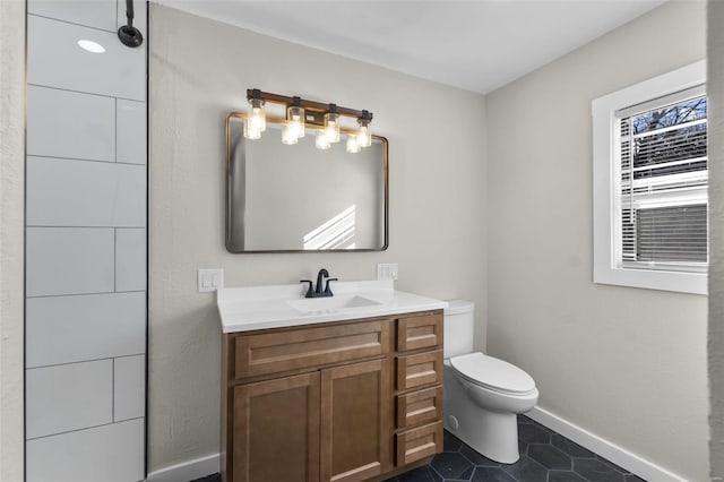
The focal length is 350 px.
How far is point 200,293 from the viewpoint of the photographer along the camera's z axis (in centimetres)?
188

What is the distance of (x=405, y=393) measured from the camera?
1.80m

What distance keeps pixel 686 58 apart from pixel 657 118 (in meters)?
0.28

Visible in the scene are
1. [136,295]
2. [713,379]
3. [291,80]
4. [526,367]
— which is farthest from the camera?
[526,367]

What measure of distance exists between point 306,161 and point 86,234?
1155 mm

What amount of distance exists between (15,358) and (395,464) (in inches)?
70.9

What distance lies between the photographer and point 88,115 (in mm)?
1630

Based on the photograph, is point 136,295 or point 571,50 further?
point 571,50

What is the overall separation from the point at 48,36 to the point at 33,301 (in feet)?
3.85

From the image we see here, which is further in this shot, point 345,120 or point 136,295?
point 345,120

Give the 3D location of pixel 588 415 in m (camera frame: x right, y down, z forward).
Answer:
(1.37, 1.05, 2.12)

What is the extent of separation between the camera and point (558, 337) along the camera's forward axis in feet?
7.54

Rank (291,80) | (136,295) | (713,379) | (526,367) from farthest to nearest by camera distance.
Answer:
(526,367), (291,80), (136,295), (713,379)

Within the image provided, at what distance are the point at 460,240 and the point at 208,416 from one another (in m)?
2.04

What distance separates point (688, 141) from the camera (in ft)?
5.69

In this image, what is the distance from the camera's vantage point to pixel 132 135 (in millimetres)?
1722

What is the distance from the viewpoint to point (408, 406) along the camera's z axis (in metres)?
1.81

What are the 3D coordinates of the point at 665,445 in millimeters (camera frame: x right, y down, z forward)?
(1535, 1032, 1774)

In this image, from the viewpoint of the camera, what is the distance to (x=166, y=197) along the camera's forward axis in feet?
5.92

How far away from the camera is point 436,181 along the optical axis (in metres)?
2.61

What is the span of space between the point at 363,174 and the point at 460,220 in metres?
0.91

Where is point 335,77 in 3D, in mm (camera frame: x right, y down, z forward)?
(-169, -1038, 2230)
